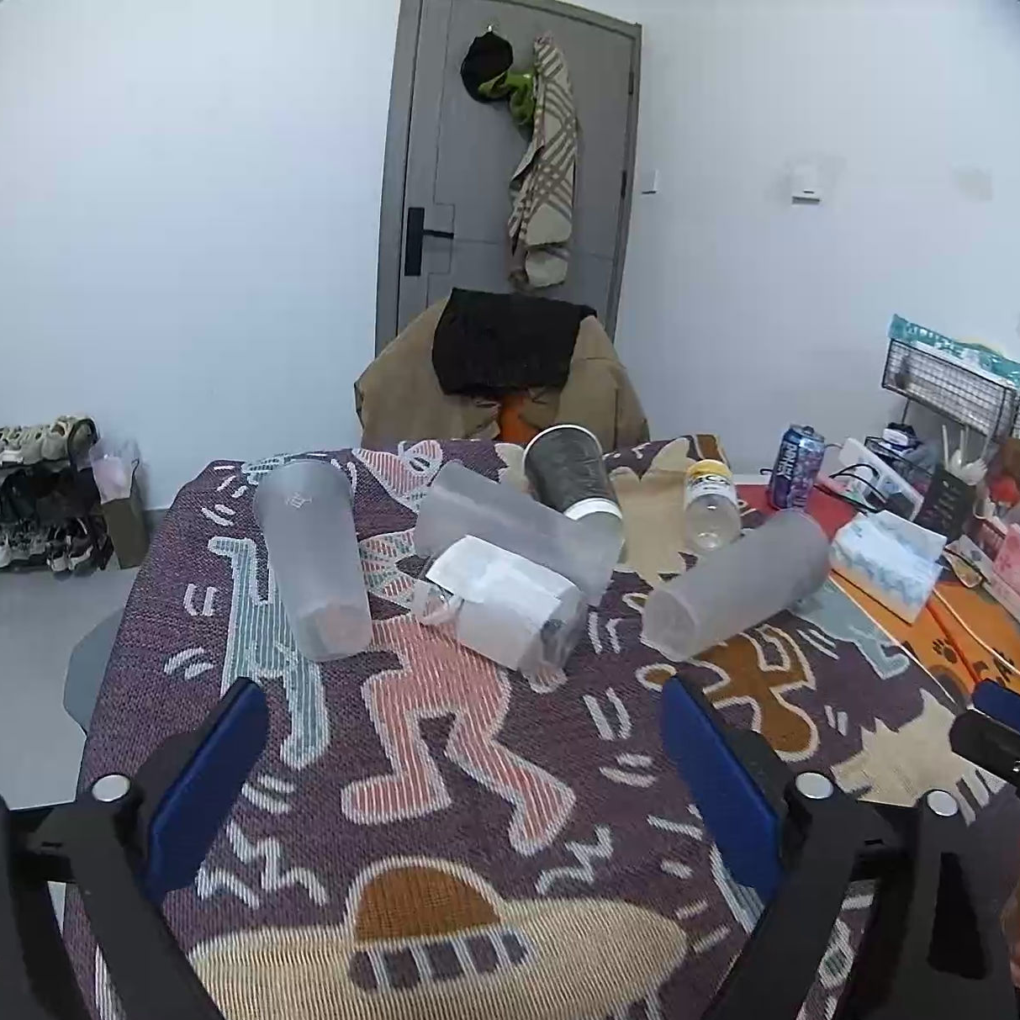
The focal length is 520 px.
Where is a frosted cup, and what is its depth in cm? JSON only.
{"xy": [303, 506], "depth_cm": 38.2}
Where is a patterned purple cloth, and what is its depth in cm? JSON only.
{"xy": [462, 874], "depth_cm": 21.7}
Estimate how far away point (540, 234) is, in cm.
143.4
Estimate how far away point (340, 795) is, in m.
0.253
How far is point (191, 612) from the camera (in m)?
0.348
